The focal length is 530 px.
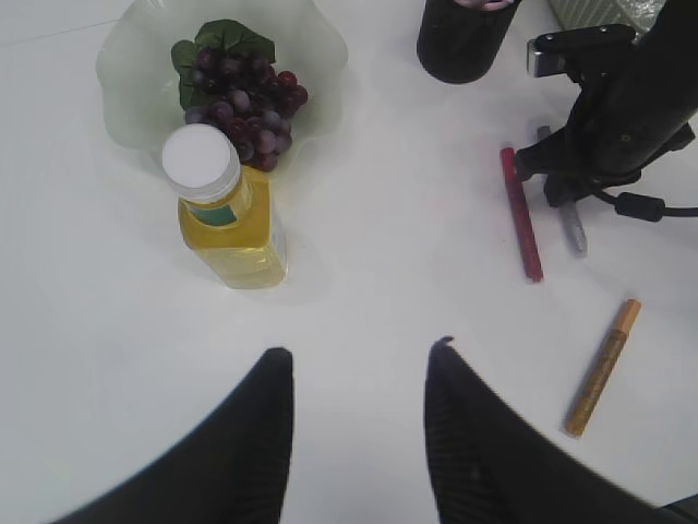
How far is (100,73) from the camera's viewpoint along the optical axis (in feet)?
1.54

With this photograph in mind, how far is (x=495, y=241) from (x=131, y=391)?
1.112 ft

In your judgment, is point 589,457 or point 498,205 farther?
point 498,205

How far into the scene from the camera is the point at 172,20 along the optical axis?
0.51 meters

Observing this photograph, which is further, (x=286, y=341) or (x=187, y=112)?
(x=286, y=341)

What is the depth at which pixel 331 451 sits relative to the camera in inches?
17.09

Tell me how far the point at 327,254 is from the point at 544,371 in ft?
0.69

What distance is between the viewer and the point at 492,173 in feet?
1.66

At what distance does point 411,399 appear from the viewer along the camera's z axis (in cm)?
44.7

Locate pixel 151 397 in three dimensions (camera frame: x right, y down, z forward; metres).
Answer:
(-0.163, 0.126, 0.445)

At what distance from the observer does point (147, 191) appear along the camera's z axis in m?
0.50

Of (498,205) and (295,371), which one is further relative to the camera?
(498,205)

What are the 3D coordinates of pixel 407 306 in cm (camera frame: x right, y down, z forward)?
(5.1, 5.4, 46.9)

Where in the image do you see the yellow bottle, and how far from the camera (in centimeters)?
(224, 213), 32.1 centimeters

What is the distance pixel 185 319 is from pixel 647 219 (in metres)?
0.38

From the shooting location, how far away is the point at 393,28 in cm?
55.2

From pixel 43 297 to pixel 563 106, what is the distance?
0.51m

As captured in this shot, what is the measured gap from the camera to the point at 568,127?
39.7 centimetres

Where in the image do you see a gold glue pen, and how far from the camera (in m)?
[602, 366], 0.448 m
